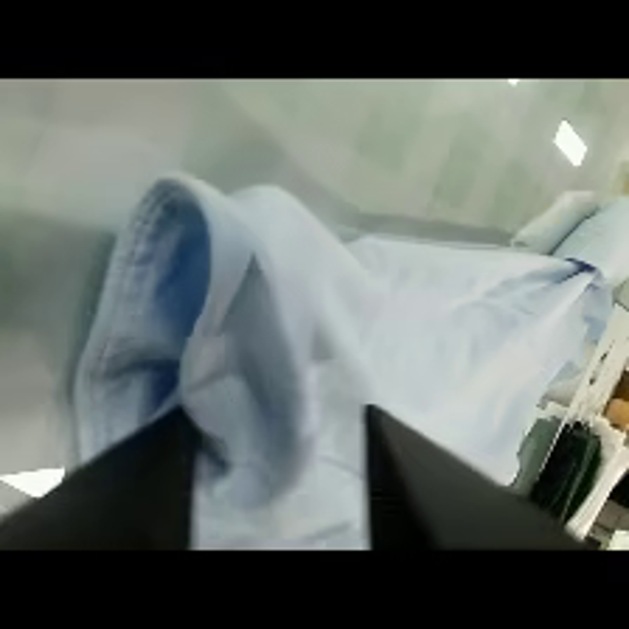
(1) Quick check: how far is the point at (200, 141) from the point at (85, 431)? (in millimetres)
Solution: 82 mm
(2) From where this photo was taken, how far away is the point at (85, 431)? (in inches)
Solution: 7.1 in
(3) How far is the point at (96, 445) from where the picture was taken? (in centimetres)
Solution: 18.3 cm
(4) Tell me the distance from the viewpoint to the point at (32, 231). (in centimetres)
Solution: 14.5 cm
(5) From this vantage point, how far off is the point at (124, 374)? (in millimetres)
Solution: 179 mm
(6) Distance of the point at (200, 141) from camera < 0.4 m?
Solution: yes
